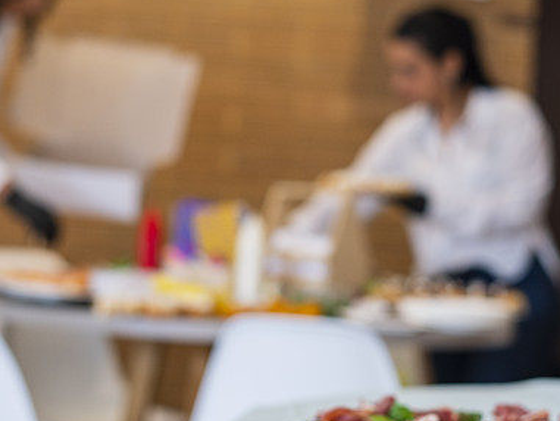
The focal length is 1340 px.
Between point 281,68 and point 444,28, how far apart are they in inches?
46.9

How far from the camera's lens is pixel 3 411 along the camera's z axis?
2.24 meters

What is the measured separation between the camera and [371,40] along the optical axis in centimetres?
452

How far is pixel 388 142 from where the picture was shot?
145 inches

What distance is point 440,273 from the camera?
3510 millimetres

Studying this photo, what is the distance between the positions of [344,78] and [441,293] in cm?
174

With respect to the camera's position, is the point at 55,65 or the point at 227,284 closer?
the point at 227,284

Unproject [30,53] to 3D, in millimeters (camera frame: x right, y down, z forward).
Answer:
(-676, -423, 3636)

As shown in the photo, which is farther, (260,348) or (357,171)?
(357,171)

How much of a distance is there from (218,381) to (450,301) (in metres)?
0.68

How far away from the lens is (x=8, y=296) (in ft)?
9.19

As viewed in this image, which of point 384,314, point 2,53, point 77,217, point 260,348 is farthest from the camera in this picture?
point 77,217

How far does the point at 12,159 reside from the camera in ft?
11.7

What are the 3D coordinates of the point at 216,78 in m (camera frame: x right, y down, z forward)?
(-0.21, -0.44, 4.50)

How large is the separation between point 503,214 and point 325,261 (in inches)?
24.6

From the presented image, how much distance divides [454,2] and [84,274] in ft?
6.42

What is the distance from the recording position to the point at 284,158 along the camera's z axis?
14.8 ft

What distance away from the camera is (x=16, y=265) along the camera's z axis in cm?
394

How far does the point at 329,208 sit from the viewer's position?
3.25 meters

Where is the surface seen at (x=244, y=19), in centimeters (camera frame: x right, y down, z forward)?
(-12, -64, 451)

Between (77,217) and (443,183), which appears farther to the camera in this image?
(77,217)

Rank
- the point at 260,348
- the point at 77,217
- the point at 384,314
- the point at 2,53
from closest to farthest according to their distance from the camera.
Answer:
1. the point at 260,348
2. the point at 384,314
3. the point at 2,53
4. the point at 77,217

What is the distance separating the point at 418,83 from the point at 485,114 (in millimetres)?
192
